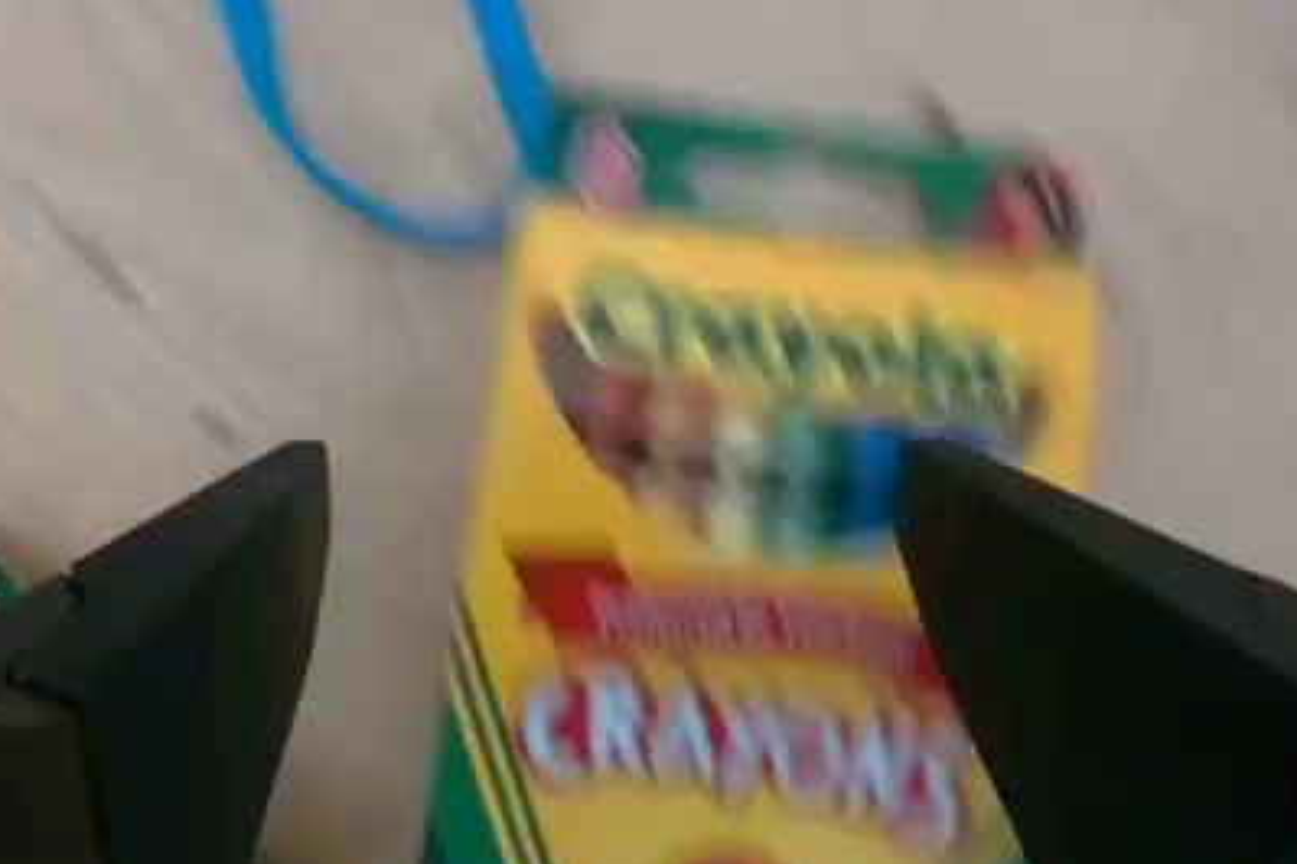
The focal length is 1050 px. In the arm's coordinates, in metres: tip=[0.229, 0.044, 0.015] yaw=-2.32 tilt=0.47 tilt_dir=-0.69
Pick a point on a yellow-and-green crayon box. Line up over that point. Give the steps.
Yellow-and-green crayon box: pixel (813, 591)
Spot straight below the gripper: (600, 469)
Offset right in the picture: about 0.026 m
Offset up in the picture: about -0.014 m
Picture right, in the arm's axes = (cos(yaw), sin(yaw)) = (cos(-2.32), sin(-2.32)) = (-0.681, -0.732)
Picture up, in the arm's axes = (-sin(yaw), cos(yaw)) = (0.732, -0.681)
Move = offset right * picture right + offset up * picture up = 0.026 * (-0.681, -0.732) + (-0.014) * (0.732, -0.681) = (-0.028, -0.009) m
Target = tip + move = (0.229, 0.044) + (-0.028, -0.009) = (0.201, 0.035) m
Distance to move = sqrt((-0.028)^2 + (-0.009)^2) = 0.029 m
Lined up to begin with (within 0.02 m)? 0.029 >= 0.02, so no
